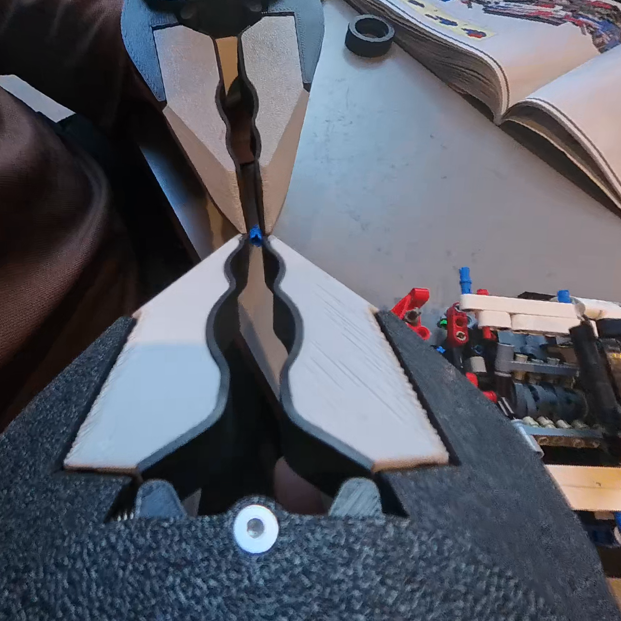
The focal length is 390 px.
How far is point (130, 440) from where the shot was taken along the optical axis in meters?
0.07

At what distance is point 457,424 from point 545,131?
32.0 centimetres

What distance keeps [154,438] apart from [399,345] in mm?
55

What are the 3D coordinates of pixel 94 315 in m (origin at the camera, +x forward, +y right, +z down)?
(0.230, -0.137, 0.002)

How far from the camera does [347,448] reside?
0.07 m

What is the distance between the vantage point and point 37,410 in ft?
0.22

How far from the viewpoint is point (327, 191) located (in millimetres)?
279

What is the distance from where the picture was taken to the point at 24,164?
18.4 cm

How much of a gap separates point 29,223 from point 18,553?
0.632ft

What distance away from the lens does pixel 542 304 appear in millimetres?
212

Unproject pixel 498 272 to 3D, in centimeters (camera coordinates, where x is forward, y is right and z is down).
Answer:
(27.4, 12.0, -2.7)

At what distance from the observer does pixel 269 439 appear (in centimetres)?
22.7

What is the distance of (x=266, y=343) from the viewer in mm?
227

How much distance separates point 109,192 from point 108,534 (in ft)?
0.87

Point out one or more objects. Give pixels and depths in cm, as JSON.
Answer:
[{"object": "open manual", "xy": [549, 57], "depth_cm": 33.3}]
